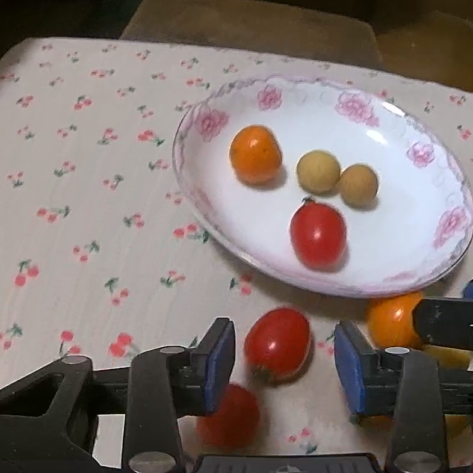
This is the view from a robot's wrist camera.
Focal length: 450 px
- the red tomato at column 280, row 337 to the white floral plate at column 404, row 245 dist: 10.9 centimeters
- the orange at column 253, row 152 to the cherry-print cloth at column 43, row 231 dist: 12.9 centimeters
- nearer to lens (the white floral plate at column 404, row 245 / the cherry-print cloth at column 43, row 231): the cherry-print cloth
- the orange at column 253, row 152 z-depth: 25.7 centimeters
